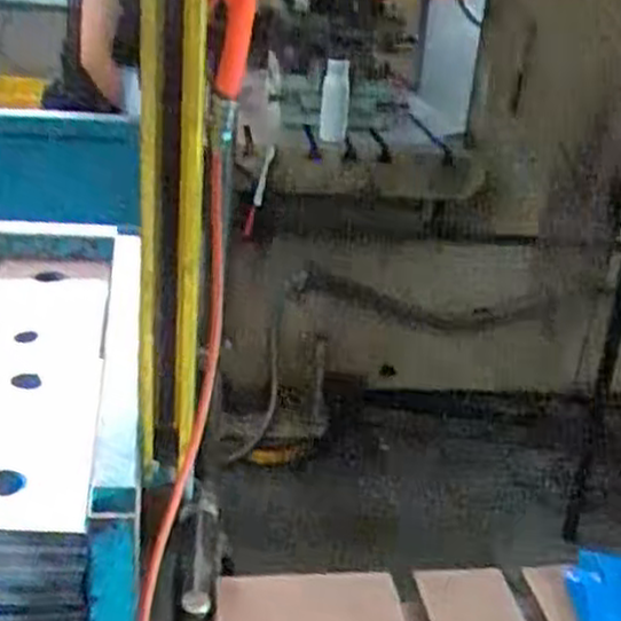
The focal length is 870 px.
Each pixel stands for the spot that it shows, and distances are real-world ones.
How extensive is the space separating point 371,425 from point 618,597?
1.984 m

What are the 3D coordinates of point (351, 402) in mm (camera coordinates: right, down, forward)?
(130, 294, 2785)

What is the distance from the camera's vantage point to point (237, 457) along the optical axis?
2639mm

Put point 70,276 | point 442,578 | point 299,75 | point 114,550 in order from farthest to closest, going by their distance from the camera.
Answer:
point 299,75 → point 70,276 → point 442,578 → point 114,550

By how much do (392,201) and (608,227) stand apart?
0.642 metres

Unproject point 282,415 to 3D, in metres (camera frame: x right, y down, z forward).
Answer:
(-0.084, 0.315, 2.625)

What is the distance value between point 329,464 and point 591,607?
191.0cm

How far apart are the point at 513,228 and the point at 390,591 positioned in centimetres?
200.1

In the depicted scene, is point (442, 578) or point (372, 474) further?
point (372, 474)

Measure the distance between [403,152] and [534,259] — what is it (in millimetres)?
543

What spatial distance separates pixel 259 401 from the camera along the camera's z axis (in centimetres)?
262.8

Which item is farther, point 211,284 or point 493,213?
point 493,213

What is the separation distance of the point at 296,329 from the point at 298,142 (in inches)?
21.13

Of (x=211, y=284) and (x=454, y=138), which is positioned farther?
(x=454, y=138)

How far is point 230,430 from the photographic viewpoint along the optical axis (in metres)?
2.642

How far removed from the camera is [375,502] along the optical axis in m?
2.689

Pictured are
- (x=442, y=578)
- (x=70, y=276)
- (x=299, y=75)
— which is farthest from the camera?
(x=299, y=75)

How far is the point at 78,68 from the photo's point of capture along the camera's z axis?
2724 mm

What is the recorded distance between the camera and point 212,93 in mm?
727

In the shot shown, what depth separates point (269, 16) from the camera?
9.190ft

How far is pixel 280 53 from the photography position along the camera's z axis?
274.4cm

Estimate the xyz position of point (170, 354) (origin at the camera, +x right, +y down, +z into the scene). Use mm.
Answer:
(-136, 43, 850)

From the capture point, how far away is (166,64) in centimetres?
71.7
